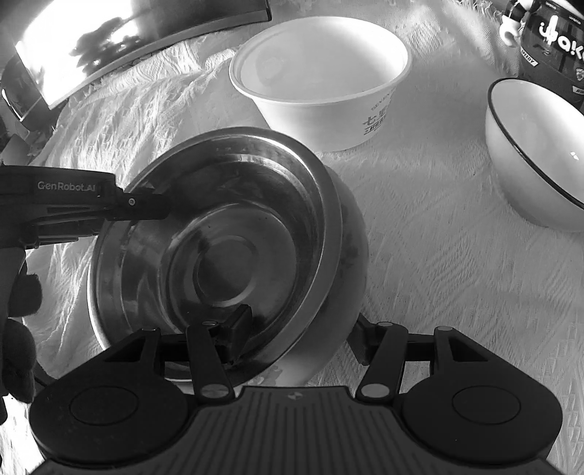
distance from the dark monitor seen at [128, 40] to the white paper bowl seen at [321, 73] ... 33.2 cm.
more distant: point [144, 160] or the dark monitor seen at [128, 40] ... The dark monitor seen at [128, 40].
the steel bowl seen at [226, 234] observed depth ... 16.1 cm.
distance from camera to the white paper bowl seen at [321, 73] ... 23.5 cm.
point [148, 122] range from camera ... 25.5 cm.
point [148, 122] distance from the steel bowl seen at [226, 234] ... 20.2 cm.
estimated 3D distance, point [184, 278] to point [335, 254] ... 10.1 cm.
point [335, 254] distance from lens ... 10.2 cm.
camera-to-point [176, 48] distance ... 27.2 cm.
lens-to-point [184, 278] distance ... 15.7 cm.
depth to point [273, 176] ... 14.2 cm.
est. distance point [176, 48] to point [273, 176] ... 29.6 cm.
